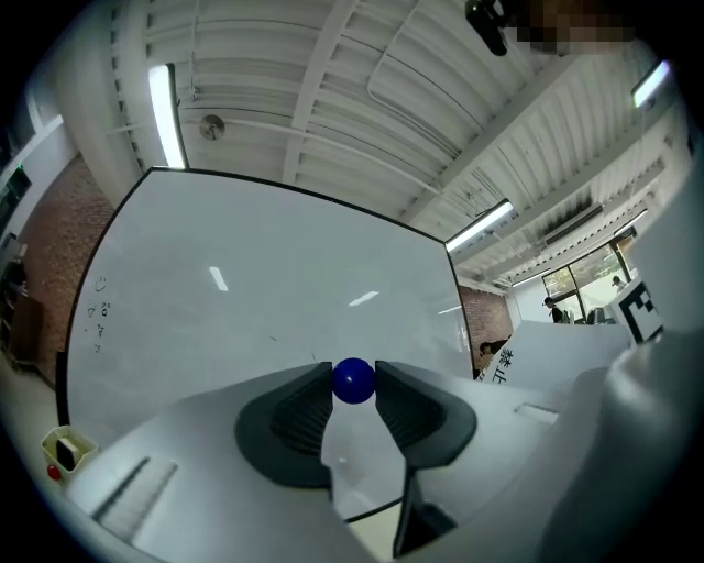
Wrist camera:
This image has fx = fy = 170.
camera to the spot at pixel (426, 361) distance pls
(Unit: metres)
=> Roughly 0.411 m.
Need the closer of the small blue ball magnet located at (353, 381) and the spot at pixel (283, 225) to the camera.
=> The small blue ball magnet located at (353, 381) sits closer.
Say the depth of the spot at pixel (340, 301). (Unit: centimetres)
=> That's 36.9 cm.
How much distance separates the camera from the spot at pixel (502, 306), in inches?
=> 159.3 in, roughly.
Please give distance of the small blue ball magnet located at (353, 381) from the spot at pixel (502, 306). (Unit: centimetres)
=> Approximately 611.1 cm.
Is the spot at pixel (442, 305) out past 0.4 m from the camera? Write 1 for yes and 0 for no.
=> 1
